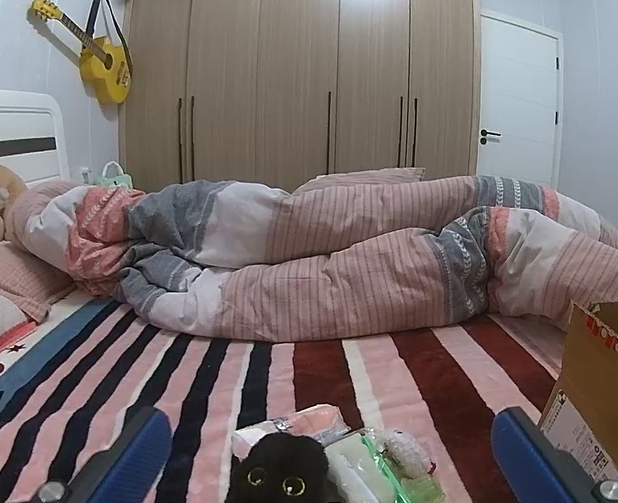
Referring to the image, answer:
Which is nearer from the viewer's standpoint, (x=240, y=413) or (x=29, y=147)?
(x=240, y=413)

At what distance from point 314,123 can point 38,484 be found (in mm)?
2080

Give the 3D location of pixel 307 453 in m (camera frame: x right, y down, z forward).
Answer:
(-0.003, 0.168, 0.287)

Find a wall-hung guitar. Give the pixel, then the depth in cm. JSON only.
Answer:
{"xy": [98, 53], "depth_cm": 157.5}

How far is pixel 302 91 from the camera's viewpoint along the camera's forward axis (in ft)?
6.68

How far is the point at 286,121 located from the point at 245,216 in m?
1.56

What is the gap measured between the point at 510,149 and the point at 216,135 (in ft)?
7.13

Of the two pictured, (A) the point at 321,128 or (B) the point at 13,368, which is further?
(A) the point at 321,128

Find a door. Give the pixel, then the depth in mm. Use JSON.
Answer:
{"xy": [517, 102], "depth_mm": 2528}

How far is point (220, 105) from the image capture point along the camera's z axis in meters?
2.05

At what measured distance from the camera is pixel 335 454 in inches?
12.09

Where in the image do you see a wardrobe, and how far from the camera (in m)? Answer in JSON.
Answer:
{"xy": [309, 46], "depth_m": 1.961}

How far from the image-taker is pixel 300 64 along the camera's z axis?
1992mm

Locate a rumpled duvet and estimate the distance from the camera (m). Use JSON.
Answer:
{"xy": [365, 258], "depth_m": 0.619}

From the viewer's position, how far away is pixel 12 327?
556mm

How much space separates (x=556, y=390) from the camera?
0.27 metres

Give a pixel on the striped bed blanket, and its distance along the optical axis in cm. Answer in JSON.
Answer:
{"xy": [210, 407], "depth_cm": 41.9}

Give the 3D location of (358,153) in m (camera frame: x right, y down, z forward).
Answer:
(0.277, -0.568, 2.138)

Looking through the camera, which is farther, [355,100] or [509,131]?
[509,131]

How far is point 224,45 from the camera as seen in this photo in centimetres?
194.7

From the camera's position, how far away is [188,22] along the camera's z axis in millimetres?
1894

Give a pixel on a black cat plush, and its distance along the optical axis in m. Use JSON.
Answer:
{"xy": [275, 478], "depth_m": 0.263}

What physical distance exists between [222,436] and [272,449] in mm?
110
